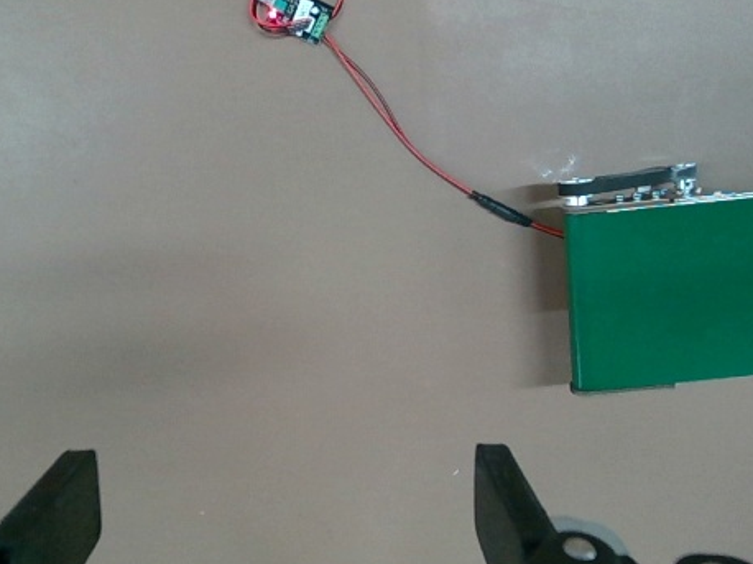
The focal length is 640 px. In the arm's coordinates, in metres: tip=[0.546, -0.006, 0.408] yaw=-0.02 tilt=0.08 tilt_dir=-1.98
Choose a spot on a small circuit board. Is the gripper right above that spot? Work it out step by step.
Small circuit board: at (298, 7)
Going straight down, the gripper lands at: (333, 216)
Gap right in the picture: about -0.026 m
Gap up in the picture: about 0.181 m
Picture right, in the arm's axes = (cos(yaw), sin(yaw)) = (cos(-0.02), sin(-0.02)) = (1.000, -0.020)
Picture up, in the arm's axes = (-sin(yaw), cos(yaw)) = (0.020, 1.000)
Move = gap right * picture right + gap up * picture up = -0.026 * (1.000, -0.020) + 0.181 * (0.020, 1.000) = (-0.022, 0.182) m
New position = tip + move = (0.546, -0.006) + (-0.022, 0.182) = (0.524, 0.176) m
Distance to move = sqrt((-0.022)^2 + 0.182^2) = 0.183 m
Lined up (within 0.02 m)? 0.183 >= 0.02, so no
